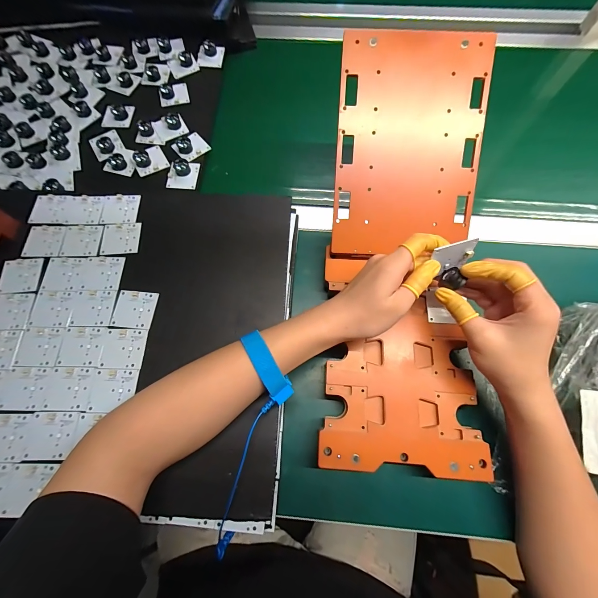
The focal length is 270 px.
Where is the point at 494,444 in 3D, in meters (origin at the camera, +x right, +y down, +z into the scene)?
(0.213, 0.159, 0.290)

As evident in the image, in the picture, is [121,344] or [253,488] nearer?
[253,488]

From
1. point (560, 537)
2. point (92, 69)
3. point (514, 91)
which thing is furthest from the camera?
point (514, 91)

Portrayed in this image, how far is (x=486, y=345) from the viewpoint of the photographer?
240mm

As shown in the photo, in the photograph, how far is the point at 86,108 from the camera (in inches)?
16.87

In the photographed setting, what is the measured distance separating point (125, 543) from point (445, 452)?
29.3cm

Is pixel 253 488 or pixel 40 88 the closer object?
pixel 253 488

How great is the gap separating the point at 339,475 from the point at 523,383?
8.03 inches

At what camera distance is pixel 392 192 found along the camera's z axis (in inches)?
12.13

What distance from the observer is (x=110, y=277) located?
12.53 inches

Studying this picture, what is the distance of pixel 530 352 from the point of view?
224mm

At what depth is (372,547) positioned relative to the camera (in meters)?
0.400

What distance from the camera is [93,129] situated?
427 mm

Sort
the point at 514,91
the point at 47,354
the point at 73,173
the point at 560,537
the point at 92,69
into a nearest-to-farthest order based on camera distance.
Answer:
the point at 560,537 → the point at 47,354 → the point at 73,173 → the point at 92,69 → the point at 514,91

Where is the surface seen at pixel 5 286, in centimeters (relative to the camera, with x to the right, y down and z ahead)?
(-34.2, -1.4, 30.9)

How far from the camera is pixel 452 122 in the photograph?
0.957 feet

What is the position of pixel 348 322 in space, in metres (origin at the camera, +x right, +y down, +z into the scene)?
(0.047, 0.022, 0.251)

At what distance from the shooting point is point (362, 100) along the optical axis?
0.291m

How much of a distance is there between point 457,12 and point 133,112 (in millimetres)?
694

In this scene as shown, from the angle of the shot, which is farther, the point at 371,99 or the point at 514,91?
the point at 514,91

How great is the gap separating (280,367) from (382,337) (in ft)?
0.419

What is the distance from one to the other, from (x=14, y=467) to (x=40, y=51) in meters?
0.633

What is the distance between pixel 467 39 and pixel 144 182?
0.433 m
